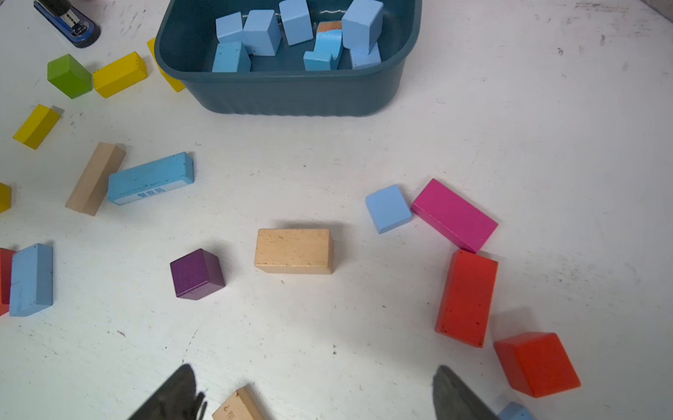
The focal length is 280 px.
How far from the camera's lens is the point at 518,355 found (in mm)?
186

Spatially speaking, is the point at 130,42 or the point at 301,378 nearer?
the point at 301,378

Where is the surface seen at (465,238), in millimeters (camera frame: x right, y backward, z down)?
(99, -227, 21)

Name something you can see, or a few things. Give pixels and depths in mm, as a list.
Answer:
- teal tub [286, 95]: 263 mm
- worktop [346, 169]: 273 mm

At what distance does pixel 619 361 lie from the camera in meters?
0.205

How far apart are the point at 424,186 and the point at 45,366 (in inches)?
14.58

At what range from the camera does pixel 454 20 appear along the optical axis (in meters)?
0.327

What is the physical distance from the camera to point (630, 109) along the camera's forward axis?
0.273 m

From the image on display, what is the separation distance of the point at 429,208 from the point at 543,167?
4.33 inches

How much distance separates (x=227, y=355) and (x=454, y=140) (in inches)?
10.61

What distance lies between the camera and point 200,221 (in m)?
0.268

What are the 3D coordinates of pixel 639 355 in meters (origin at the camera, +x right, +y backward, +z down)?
(0.206, -0.205, 0.094)

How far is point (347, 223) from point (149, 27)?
1.263 ft

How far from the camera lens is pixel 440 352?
0.700 ft

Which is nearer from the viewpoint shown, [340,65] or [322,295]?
[322,295]

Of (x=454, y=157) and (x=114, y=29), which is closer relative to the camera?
(x=454, y=157)

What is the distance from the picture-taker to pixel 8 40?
39.9 centimetres

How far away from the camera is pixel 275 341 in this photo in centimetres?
22.3
